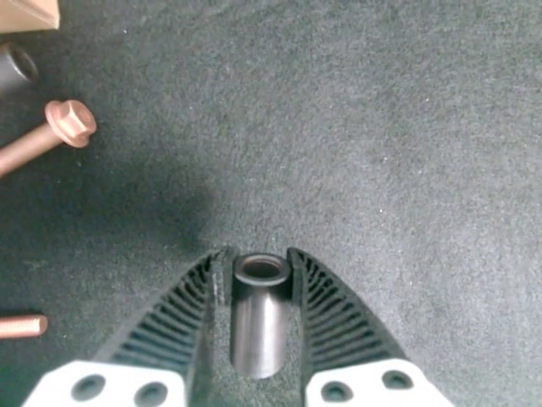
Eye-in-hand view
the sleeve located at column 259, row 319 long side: 40 mm.
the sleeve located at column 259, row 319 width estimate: 18 mm.
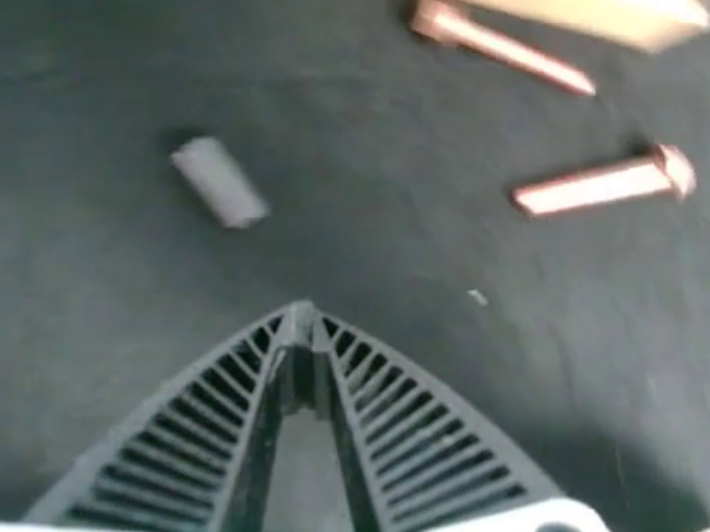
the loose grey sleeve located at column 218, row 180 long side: 40 mm.
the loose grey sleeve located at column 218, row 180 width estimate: 20 mm.
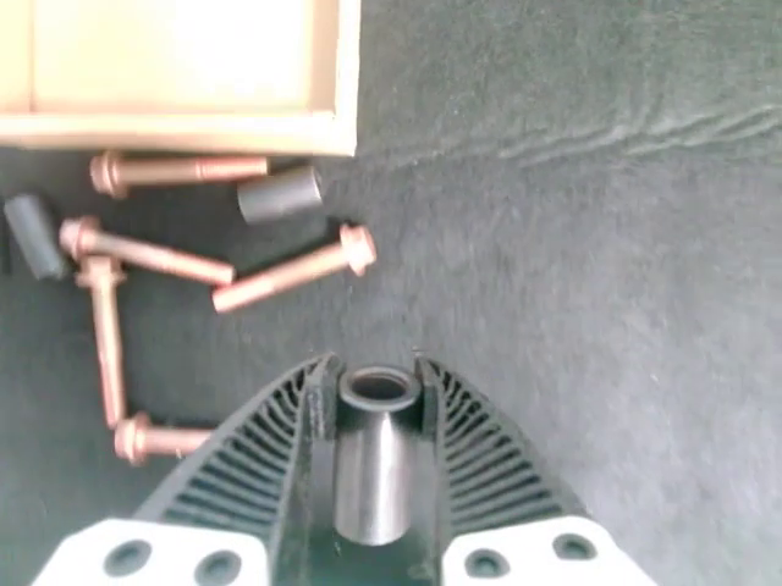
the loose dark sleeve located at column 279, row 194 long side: 36 mm.
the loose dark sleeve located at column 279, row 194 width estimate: 18 mm.
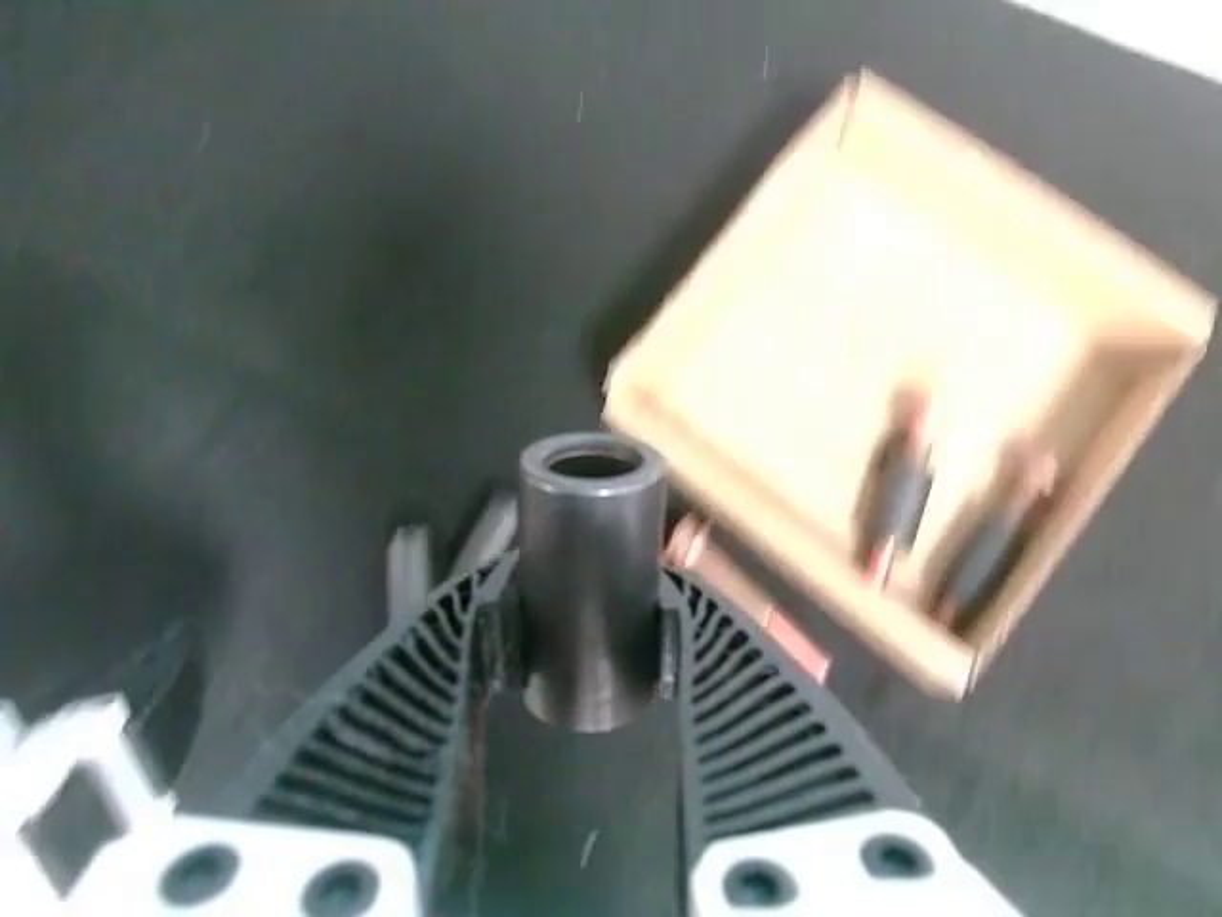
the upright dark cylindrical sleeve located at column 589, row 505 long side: 45 mm.
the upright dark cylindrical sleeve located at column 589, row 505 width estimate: 21 mm.
